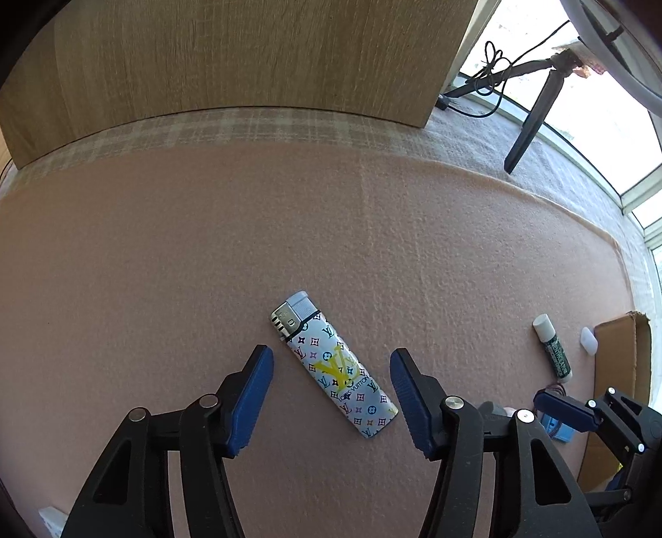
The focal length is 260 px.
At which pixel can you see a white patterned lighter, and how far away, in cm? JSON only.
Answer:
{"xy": [359, 394], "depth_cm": 11.8}

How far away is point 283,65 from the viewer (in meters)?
0.161

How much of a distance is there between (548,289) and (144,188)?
14.32 inches

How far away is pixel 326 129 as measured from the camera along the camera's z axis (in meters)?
0.199

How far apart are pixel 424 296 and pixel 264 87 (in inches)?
8.41

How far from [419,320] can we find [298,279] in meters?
0.078

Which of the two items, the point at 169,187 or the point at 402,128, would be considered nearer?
the point at 169,187

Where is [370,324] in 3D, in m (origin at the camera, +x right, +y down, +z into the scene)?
(0.023, 0.032, 0.145)

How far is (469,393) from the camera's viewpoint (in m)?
0.139

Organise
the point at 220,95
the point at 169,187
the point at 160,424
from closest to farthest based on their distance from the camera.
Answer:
1. the point at 160,424
2. the point at 169,187
3. the point at 220,95

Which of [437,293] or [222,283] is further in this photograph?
[437,293]

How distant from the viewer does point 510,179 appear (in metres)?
0.235

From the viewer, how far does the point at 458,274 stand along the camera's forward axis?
16.8 cm

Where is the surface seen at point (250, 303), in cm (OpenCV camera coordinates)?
(-4.4, 1.9, 13.7)

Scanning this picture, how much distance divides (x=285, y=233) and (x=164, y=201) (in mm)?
93

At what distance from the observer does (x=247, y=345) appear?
128mm

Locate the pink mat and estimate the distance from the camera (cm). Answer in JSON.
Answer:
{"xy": [162, 257], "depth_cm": 13.5}

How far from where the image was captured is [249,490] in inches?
3.83

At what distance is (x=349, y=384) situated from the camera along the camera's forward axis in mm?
119
